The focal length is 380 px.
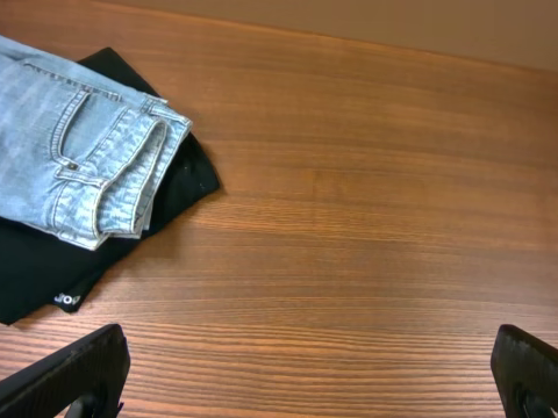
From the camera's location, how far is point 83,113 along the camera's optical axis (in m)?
0.440

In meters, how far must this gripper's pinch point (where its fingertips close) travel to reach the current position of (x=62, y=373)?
0.053

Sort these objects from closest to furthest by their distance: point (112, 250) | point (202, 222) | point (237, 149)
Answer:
point (112, 250)
point (202, 222)
point (237, 149)

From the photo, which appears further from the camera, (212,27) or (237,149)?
(212,27)

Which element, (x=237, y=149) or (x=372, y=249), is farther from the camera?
(x=237, y=149)

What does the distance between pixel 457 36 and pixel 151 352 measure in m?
0.680

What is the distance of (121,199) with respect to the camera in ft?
1.314

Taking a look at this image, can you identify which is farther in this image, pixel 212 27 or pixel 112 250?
pixel 212 27

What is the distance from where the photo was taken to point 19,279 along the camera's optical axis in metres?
0.403

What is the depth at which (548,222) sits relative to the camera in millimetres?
549

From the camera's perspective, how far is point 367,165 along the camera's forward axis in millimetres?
555

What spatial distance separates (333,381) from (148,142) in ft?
1.141

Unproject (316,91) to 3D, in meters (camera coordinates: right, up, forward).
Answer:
(0.061, 0.189, 0.602)

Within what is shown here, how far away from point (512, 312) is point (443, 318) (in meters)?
0.105

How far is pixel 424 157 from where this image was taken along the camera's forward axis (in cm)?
57.3

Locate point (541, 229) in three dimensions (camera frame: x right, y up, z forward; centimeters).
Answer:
(40.3, -3.1, 54.2)

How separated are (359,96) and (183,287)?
1.303 ft

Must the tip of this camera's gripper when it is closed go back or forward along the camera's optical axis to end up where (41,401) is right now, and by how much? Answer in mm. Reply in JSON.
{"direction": "back", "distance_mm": 24}

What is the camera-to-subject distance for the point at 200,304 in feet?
1.484

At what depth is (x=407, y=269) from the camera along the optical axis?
0.495 meters

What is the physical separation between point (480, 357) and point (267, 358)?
271 millimetres

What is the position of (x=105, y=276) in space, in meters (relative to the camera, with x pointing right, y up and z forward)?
(-0.200, -0.079, 0.455)

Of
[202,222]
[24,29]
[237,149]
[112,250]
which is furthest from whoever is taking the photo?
[24,29]

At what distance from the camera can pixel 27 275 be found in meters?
0.405

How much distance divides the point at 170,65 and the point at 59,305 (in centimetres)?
36.9

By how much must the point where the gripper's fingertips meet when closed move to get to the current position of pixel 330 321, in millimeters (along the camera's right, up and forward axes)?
(56, -104, 364)

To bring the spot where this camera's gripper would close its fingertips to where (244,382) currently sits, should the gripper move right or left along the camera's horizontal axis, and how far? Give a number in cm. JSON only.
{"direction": "left", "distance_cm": 4.5}
